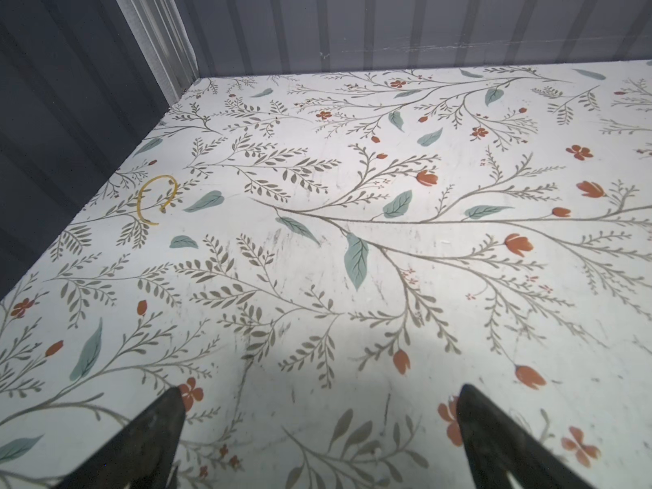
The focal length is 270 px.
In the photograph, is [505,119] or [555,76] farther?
[555,76]

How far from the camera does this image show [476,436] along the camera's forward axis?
8.4 centimetres

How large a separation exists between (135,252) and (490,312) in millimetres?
230

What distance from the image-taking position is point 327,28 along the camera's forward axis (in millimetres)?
343

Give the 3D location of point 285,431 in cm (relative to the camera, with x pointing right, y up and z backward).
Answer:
(-1.8, -7.9, -12.4)

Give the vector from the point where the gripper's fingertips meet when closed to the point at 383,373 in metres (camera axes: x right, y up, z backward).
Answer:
(0.031, -0.008, -0.041)

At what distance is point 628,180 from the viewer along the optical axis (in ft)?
0.633

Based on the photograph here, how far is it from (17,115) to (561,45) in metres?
0.552

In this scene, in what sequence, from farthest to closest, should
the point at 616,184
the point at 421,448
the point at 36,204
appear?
the point at 36,204
the point at 616,184
the point at 421,448

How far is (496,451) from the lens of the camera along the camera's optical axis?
7.6 cm

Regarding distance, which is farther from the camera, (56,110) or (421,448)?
(56,110)

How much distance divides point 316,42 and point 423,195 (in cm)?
27.5

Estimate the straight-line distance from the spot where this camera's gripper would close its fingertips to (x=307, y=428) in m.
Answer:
0.040

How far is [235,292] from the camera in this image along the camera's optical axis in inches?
6.59

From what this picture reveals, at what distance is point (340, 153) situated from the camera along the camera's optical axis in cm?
23.8

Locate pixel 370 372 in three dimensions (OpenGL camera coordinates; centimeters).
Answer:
(2.1, -5.9, -13.5)

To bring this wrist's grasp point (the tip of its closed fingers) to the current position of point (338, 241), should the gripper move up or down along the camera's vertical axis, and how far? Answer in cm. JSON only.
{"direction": "up", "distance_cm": 5.3}

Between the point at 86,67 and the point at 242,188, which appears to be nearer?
the point at 242,188

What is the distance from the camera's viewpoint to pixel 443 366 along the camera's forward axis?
0.440 feet

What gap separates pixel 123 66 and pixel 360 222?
1.138 feet

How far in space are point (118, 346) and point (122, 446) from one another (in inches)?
4.35

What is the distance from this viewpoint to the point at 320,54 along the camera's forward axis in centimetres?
36.6

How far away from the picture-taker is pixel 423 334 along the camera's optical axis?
0.144 m

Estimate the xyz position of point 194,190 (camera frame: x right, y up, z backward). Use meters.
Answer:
(-0.111, 0.042, -0.228)

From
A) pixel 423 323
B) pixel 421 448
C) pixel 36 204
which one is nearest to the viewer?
pixel 421 448

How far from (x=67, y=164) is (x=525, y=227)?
39.9 centimetres

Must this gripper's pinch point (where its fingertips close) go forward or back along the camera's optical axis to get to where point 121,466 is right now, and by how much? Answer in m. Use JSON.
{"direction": "back", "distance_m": 0.029}
